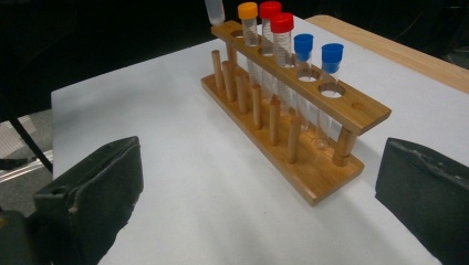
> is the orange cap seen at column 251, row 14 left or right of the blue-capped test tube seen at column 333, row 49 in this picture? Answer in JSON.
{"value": "left"}
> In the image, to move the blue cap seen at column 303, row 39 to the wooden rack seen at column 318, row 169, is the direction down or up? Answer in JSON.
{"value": "down"}
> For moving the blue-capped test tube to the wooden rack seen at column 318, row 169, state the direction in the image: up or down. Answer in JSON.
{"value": "down"}
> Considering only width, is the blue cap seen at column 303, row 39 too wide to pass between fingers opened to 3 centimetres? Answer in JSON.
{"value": false}
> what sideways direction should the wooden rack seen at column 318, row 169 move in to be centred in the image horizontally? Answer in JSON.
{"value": "left"}
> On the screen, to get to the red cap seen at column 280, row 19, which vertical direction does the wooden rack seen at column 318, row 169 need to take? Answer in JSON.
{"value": "up"}
